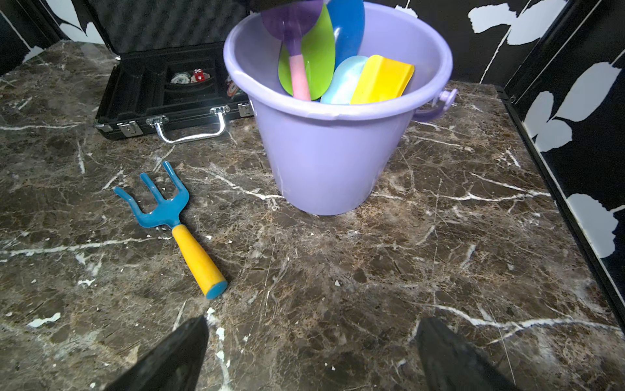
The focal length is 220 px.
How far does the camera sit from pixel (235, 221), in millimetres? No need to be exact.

308 mm

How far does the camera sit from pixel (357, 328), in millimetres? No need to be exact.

241 mm

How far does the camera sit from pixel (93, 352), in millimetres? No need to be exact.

225 mm

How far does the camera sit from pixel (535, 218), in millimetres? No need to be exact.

320 mm

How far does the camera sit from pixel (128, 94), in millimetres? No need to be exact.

439 mm

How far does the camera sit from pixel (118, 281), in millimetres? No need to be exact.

262 mm

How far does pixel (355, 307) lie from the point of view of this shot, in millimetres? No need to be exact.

252 mm

